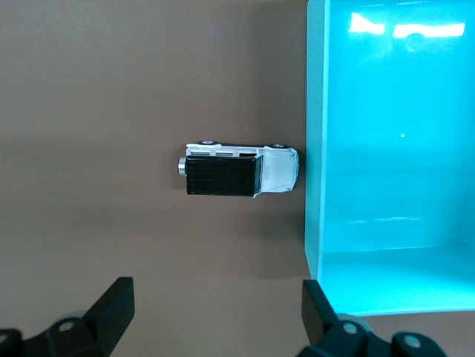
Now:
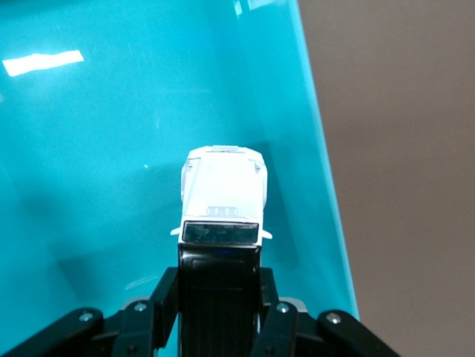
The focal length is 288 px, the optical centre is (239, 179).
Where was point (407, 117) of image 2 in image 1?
out of view
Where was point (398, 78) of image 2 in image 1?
out of view
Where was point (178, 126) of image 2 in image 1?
[437, 111]
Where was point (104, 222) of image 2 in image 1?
[354, 167]
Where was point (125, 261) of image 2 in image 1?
[353, 201]
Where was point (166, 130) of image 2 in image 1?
[427, 112]
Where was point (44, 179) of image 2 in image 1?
[331, 125]
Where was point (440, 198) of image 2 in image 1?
out of view
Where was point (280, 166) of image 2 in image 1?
out of view
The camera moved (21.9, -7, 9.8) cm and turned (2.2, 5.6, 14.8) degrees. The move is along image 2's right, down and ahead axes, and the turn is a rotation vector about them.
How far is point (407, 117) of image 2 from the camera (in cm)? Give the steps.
In image 1: out of view, so can't triangulate
Estimated depth ≈ 28.3 cm
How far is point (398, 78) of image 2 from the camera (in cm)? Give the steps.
In image 1: out of view, so can't triangulate
Estimated depth ≈ 27.1 cm
